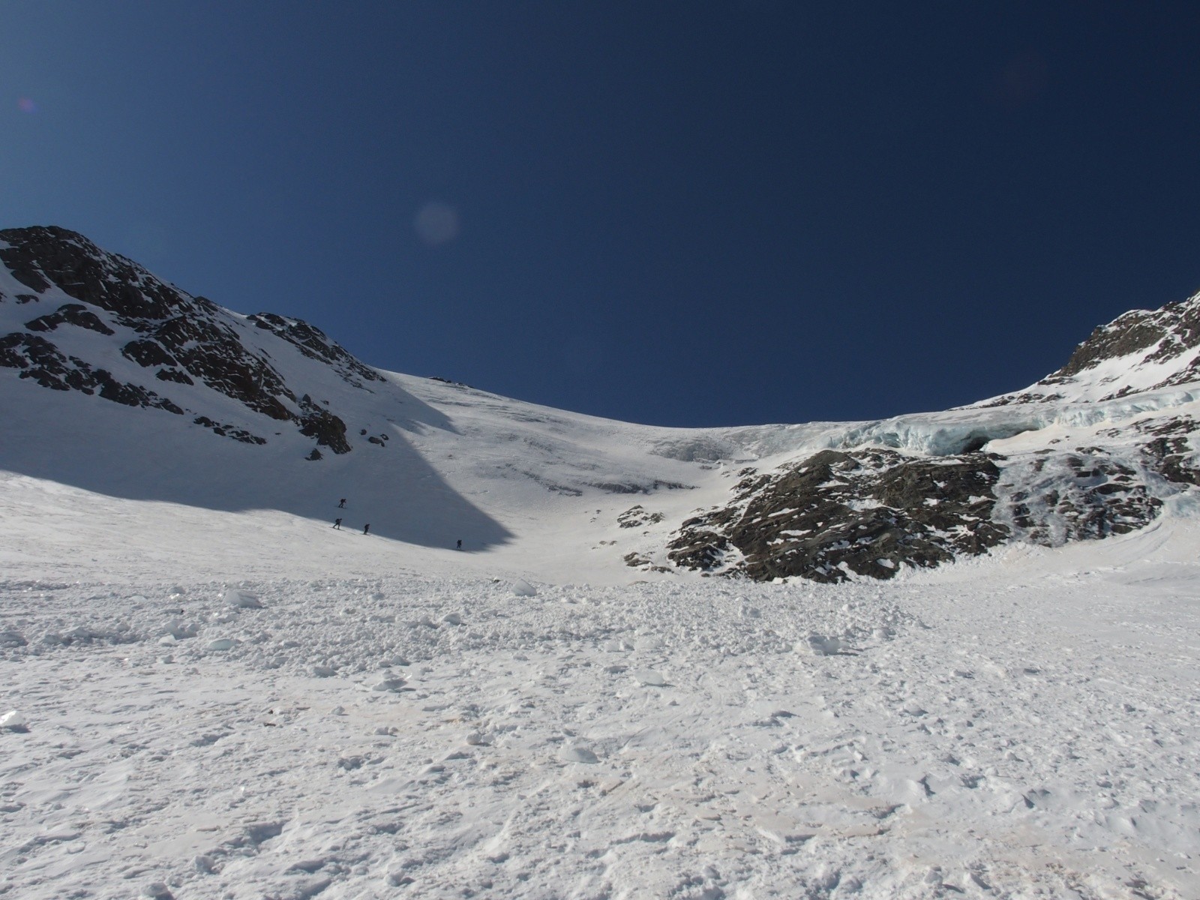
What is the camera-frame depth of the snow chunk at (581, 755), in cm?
523.0
